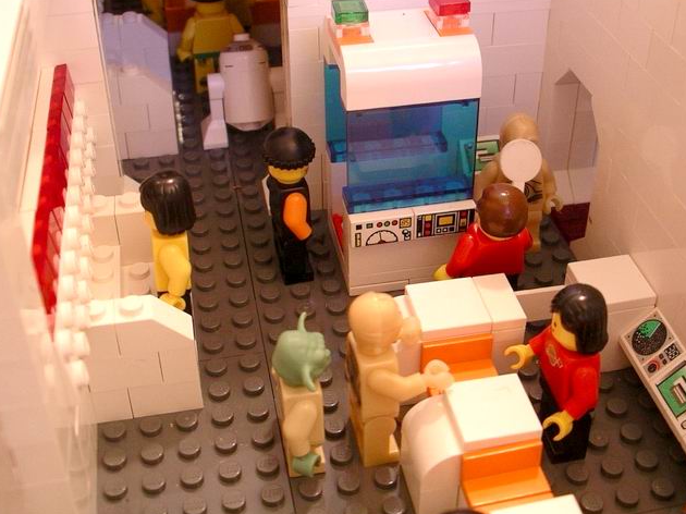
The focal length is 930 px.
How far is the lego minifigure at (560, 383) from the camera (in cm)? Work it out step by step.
Endpoints: (581, 282), (552, 462)
Physical size ≈ 3.9 cm
Size in the image = √((581 - 552)² + (462 - 282)²) = 182 px
Depth = focal length · physical size / size in the image = 930 · 3.9 / 182 = 19.9 cm
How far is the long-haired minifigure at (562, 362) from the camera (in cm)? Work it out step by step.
Endpoints: (582, 282), (552, 462)
Physical size ≈ 3.9 cm
Size in the image = √((582 - 552)² + (462 - 282)²) = 182 px
Depth = focal length · physical size / size in the image = 930 · 3.9 / 182 = 19.9 cm
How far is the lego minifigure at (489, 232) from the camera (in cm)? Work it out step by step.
Endpoints: (508, 183), (451, 278)
Physical size ≈ 2.8 cm
Size in the image = √((508 - 451)² + (278 - 183)²) = 111 px
Depth = focal length · physical size / size in the image = 930 · 2.8 / 111 = 23.5 cm
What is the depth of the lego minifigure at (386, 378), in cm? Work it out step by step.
Endpoints: (381, 292), (395, 462)
Physical size ≈ 3.6 cm
Size in the image = √((395 - 381)² + (462 - 292)²) = 171 px
Depth = focal length · physical size / size in the image = 930 · 3.6 / 171 = 19.6 cm
